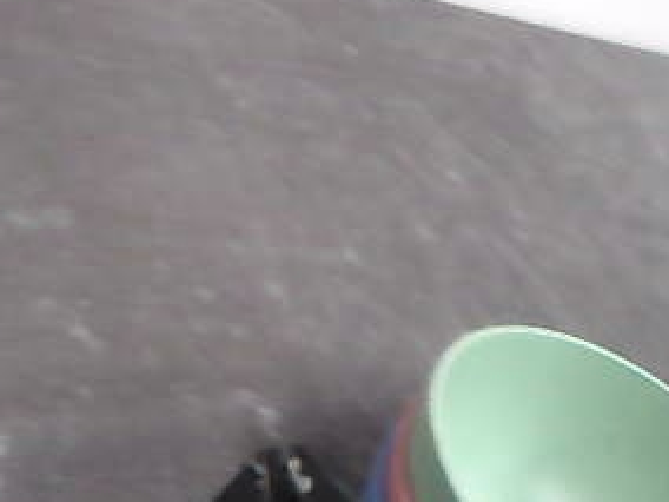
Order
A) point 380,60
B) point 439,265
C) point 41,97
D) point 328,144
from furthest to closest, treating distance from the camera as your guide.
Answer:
point 380,60
point 328,144
point 439,265
point 41,97

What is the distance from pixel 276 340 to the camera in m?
0.506

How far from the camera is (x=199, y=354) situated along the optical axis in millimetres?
474

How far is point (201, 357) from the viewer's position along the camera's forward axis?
18.62 inches

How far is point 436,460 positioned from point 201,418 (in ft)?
0.486

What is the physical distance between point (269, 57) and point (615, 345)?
0.300m

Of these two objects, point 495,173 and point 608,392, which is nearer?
point 608,392

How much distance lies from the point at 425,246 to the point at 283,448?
0.218 m

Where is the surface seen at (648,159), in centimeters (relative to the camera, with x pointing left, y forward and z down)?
(-25.9, 90.1, -7.6)

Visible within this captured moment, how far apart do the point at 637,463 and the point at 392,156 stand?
330mm

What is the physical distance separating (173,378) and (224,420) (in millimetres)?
29

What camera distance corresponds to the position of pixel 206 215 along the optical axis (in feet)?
1.837

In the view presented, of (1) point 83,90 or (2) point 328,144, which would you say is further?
(2) point 328,144

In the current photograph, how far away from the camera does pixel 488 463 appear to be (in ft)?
1.385

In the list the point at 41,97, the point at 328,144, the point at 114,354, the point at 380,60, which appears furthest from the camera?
the point at 380,60

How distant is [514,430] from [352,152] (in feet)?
0.996

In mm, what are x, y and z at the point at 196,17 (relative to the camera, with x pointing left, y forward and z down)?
(95, 735, -161)

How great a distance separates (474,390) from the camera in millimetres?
396

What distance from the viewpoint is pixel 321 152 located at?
66.8 cm

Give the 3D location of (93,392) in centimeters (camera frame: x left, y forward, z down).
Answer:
(9.7, 42.7, 5.7)

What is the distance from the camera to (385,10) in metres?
0.905

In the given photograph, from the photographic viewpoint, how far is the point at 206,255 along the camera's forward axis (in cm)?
53.3

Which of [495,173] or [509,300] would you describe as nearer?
[509,300]
